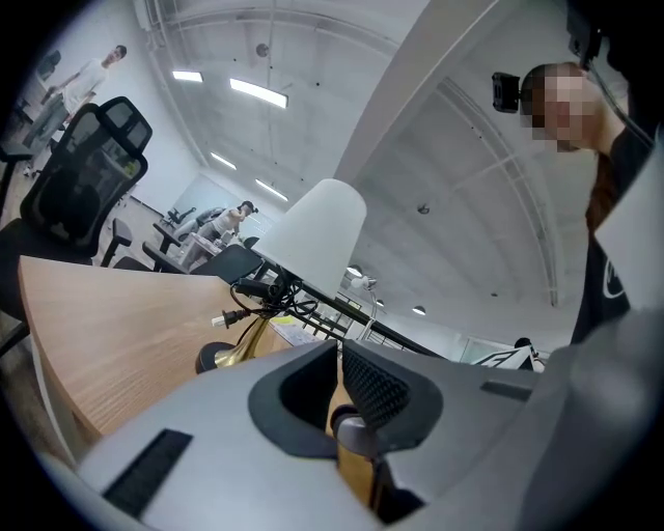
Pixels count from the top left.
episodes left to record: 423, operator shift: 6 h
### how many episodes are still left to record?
423 episodes

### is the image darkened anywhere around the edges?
Yes, the corners are black from the round fisheye view.

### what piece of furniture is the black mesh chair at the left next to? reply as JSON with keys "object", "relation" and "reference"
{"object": "black mesh chair", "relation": "next to", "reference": "wooden table"}

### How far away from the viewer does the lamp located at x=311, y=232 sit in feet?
It's roughly 0.7 ft from the lens.

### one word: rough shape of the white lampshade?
cone

